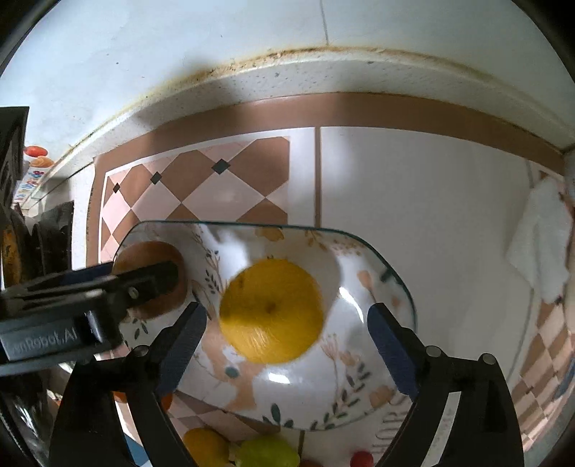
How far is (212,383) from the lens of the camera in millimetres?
166

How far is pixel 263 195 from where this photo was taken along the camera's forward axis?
6.76 inches

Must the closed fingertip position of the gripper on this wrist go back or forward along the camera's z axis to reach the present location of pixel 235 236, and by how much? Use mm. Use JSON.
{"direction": "forward", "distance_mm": 24}

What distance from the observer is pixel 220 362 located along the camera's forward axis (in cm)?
17.2

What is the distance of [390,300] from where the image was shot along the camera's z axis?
5.03 inches

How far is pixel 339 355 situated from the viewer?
14.8 cm

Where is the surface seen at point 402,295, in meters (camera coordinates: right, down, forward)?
(0.071, 0.032, 0.121)

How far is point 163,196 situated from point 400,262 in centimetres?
22.2

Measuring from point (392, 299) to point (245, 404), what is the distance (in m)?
0.148

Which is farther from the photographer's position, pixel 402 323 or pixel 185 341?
pixel 402 323

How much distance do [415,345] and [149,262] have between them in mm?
157

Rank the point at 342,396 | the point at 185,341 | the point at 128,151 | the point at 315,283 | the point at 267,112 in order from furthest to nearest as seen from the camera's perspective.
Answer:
the point at 128,151 → the point at 267,112 → the point at 342,396 → the point at 315,283 → the point at 185,341

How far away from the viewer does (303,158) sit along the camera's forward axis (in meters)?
0.165

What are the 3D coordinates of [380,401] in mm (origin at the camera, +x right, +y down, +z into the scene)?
(68, 114, 120)

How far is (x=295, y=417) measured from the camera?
0.139m

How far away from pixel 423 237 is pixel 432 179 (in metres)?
0.047

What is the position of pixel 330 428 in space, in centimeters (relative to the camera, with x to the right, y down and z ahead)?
(3.5, 14.4, 12.6)

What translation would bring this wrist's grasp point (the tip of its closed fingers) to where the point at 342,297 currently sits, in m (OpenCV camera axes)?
(0.038, 0.001, 0.019)

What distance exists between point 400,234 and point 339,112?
0.360 feet

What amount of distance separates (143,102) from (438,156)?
282mm

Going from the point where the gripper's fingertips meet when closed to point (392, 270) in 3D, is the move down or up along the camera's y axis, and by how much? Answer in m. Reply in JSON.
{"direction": "up", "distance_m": 0.020}

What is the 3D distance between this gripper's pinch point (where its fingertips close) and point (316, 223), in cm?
6.4

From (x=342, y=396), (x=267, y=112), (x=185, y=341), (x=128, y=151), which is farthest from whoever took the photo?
(x=128, y=151)

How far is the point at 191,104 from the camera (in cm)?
17.0

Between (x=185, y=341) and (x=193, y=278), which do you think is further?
(x=193, y=278)

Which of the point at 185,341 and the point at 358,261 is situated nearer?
the point at 185,341

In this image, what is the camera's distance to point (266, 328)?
4.05 inches
